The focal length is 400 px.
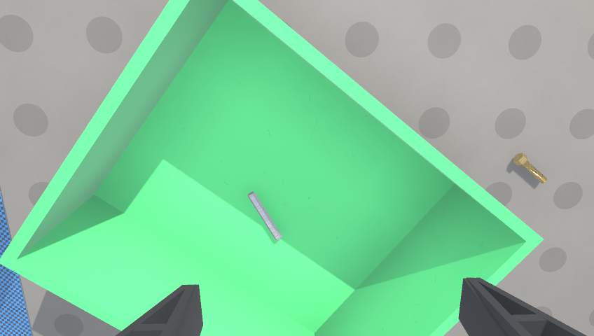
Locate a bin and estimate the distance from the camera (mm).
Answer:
(305, 166), 218 mm

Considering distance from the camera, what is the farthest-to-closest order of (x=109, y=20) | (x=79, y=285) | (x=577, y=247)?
(x=577, y=247) > (x=109, y=20) > (x=79, y=285)

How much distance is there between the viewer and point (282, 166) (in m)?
0.22

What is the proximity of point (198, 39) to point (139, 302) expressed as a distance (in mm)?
123

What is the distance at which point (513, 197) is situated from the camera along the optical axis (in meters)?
0.23

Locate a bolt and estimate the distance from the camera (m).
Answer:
(529,166), 0.223 m

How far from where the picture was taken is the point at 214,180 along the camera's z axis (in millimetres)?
218

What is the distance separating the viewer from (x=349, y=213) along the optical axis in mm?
228

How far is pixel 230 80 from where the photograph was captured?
0.20m

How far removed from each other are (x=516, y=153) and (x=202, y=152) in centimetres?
17.4

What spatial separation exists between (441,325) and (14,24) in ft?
0.79

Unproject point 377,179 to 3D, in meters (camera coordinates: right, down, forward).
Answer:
(0.045, 0.006, 0.223)

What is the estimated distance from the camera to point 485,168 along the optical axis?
22.7 centimetres

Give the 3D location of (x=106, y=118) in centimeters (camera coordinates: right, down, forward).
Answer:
(-6.6, -1.7, 13.8)

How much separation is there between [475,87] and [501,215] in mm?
85

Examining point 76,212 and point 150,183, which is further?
point 150,183

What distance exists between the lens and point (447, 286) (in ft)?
0.60

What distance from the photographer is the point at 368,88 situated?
210 millimetres
